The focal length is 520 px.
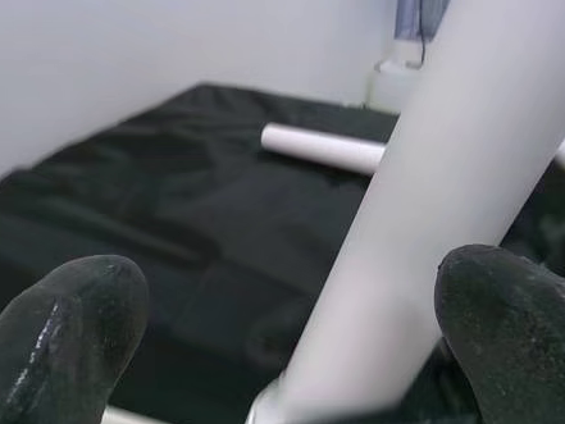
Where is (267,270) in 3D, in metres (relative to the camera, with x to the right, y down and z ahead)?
(-0.012, 0.043, 0.385)

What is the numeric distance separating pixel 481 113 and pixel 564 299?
5.7 centimetres

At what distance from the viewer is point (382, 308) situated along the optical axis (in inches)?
5.80

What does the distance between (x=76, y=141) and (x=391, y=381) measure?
58.5cm

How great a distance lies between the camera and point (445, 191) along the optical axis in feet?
0.420

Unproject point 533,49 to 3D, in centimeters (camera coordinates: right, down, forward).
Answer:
(5.1, -3.3, 11.1)

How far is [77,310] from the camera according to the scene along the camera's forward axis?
2.78 inches

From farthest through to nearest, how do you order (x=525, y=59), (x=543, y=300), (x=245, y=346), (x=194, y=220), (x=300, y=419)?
1. (x=194, y=220)
2. (x=245, y=346)
3. (x=300, y=419)
4. (x=525, y=59)
5. (x=543, y=300)

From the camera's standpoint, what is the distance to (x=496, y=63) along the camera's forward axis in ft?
0.378

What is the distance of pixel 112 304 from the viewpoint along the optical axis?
0.084 meters

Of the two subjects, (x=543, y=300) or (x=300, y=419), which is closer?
(x=543, y=300)

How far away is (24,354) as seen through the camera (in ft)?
0.197

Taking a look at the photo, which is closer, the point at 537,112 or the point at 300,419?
the point at 537,112

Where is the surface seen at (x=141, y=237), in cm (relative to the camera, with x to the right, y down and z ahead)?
(-12.0, 2.2, 43.6)

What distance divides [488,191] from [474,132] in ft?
0.049

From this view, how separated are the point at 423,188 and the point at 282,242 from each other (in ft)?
0.941

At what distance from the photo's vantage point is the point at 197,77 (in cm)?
81.4

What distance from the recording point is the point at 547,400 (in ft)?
0.236

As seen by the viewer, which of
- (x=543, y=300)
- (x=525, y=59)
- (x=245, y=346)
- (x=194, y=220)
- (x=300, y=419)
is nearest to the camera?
(x=543, y=300)

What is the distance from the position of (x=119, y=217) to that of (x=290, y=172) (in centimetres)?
16.8

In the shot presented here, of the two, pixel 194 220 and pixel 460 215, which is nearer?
pixel 460 215

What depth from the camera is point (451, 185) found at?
0.416 ft

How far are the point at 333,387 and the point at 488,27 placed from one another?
0.108 meters
